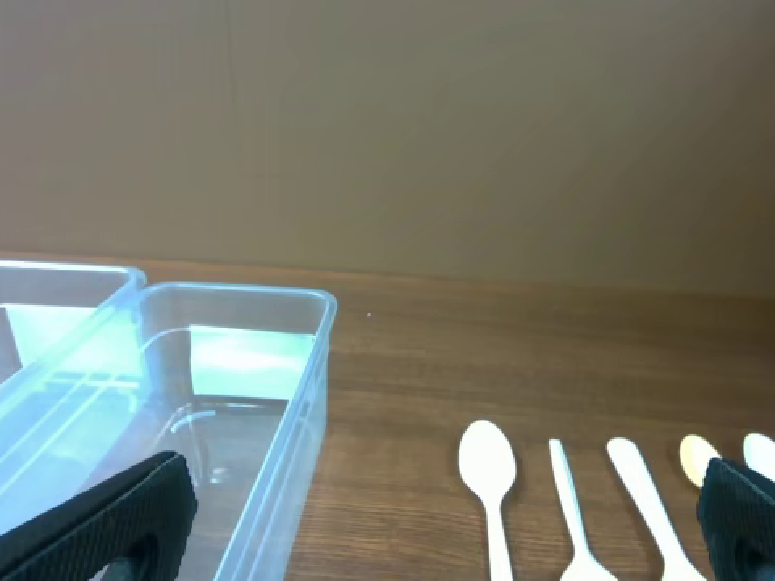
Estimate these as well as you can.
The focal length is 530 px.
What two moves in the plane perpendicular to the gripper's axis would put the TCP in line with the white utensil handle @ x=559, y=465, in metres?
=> right 0.077 m; down 0.189 m
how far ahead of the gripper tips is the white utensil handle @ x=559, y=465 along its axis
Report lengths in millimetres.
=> approximately 206 mm
